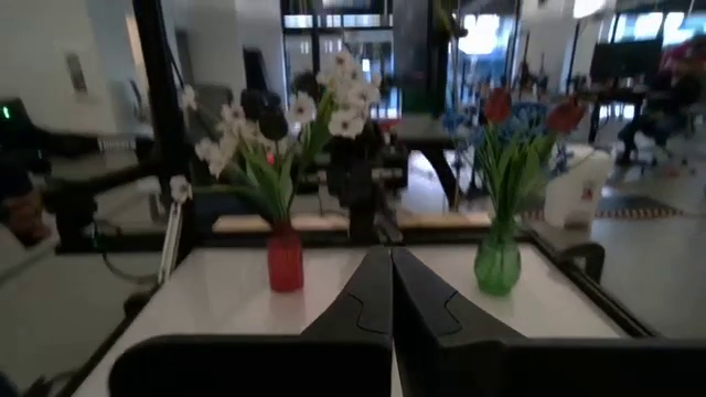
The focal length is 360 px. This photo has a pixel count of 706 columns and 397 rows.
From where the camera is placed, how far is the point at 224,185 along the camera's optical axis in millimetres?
541

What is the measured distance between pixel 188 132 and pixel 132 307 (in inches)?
12.51

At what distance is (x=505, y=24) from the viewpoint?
16.046 ft

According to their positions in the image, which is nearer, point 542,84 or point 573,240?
point 573,240

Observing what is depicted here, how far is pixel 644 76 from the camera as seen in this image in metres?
4.33

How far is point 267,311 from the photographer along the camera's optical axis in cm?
55.6

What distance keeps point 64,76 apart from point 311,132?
4.97m

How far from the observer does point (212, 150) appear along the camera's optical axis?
508 mm

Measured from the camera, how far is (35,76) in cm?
391.8

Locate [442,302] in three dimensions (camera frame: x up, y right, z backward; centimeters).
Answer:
(-2.0, 1.7, -6.8)

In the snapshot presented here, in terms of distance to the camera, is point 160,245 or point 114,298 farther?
point 160,245

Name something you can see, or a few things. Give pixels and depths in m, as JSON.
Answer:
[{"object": "red vase", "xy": [285, 259], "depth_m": 0.581}]

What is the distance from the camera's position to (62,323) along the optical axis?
1.821 feet

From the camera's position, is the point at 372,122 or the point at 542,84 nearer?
the point at 372,122

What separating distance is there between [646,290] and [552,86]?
3818 millimetres

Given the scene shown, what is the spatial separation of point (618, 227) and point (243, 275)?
3.29 metres

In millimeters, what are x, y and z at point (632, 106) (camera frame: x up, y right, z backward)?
(1184, 3547, -4490)

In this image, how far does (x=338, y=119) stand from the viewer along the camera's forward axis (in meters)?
0.50
